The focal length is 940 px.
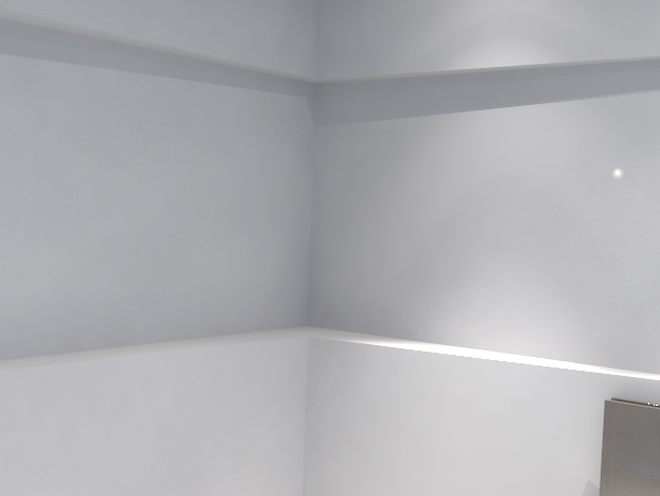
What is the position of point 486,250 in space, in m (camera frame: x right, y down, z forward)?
(0.61, 0.01, 3.76)

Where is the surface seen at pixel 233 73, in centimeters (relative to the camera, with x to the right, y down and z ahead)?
(-39, -71, 381)

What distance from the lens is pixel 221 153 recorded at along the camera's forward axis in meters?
3.78

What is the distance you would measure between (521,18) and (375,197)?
0.97 m

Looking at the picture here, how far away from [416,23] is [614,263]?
123 centimetres

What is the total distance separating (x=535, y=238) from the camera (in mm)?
3634

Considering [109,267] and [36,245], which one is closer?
[36,245]

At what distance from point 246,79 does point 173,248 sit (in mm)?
798

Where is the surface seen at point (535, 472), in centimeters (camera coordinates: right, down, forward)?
(73, 80, 347)

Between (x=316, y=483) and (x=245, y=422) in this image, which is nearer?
(x=245, y=422)

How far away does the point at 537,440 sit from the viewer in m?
3.46

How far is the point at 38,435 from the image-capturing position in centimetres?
295

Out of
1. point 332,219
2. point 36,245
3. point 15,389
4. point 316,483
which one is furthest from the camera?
point 332,219

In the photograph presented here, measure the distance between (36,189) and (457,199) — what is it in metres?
1.67

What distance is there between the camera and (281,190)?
410 centimetres

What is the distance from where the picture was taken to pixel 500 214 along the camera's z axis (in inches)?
146

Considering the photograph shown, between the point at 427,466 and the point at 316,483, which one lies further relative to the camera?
the point at 316,483

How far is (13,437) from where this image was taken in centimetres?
288

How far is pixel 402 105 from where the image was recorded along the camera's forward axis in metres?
3.98

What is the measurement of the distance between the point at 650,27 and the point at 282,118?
60.7 inches

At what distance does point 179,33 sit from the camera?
3.41 metres

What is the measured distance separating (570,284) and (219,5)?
169 centimetres

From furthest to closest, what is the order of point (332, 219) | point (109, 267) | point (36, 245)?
point (332, 219) → point (109, 267) → point (36, 245)
